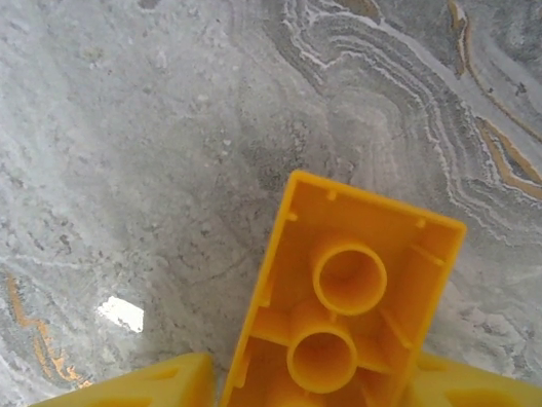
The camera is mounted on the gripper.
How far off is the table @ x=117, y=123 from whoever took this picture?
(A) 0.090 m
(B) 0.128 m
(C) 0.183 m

A

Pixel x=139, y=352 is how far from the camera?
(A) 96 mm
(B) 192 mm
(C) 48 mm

A

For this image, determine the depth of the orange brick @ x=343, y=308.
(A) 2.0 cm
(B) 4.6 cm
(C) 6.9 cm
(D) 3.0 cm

C

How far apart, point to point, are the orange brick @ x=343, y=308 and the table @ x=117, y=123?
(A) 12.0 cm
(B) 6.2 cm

B

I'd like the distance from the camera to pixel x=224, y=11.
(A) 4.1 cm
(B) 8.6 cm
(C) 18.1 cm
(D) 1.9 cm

B

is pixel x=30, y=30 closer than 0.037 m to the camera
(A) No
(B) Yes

A

